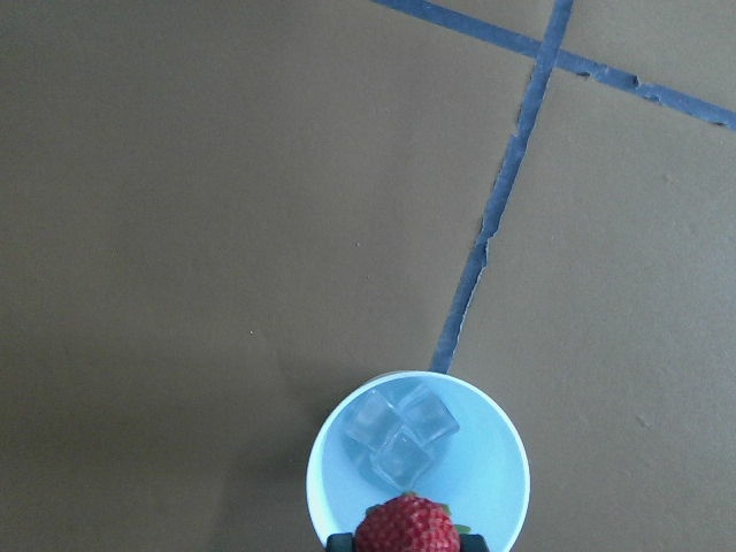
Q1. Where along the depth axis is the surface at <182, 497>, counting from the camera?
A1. 10.4 in

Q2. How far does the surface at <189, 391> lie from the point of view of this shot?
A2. 10.5 in

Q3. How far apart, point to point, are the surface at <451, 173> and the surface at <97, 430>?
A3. 8.7 in

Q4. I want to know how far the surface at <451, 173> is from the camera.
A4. 10.8 in

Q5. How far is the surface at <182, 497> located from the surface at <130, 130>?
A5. 7.3 in

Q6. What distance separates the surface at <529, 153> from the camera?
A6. 10.9 in

